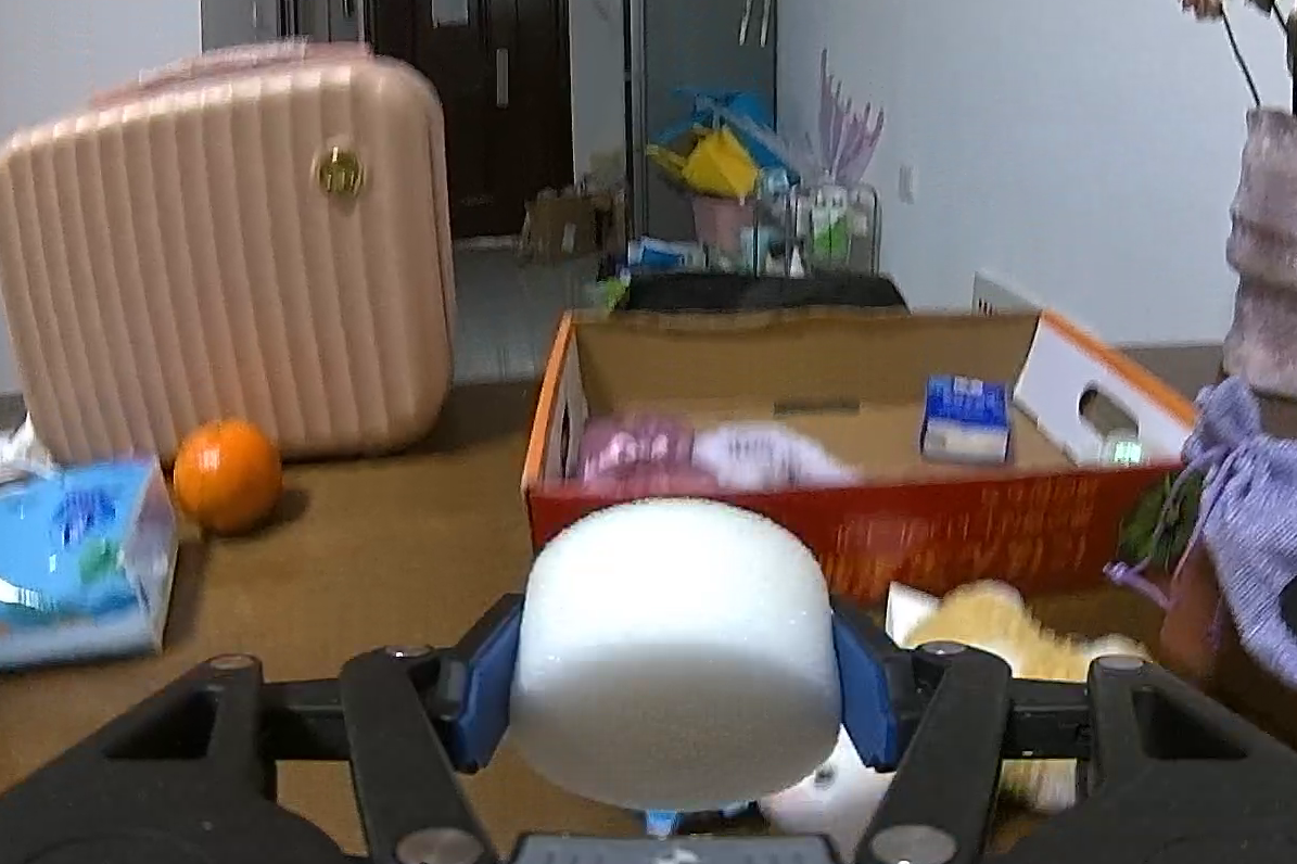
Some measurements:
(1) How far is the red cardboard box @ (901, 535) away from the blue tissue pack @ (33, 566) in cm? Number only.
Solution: 38.0
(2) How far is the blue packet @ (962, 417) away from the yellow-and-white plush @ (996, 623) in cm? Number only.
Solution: 25.2
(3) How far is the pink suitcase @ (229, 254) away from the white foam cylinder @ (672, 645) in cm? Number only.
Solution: 40.5
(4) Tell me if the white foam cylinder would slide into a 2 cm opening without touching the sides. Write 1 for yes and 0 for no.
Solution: 0
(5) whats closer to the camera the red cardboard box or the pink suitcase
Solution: red cardboard box
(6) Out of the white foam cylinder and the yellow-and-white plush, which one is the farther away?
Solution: yellow-and-white plush
